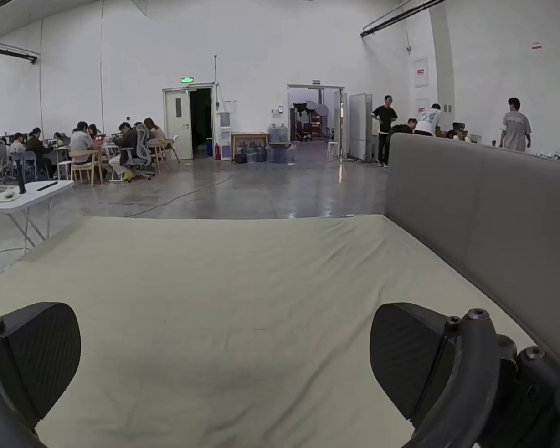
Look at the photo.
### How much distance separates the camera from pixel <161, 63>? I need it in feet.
18.3 ft.

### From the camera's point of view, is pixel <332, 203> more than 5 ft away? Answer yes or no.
Yes.

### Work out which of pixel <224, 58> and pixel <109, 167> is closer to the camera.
Pixel <109, 167>.

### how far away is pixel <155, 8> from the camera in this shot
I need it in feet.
15.9 ft.

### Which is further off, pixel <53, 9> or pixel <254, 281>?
Pixel <53, 9>.

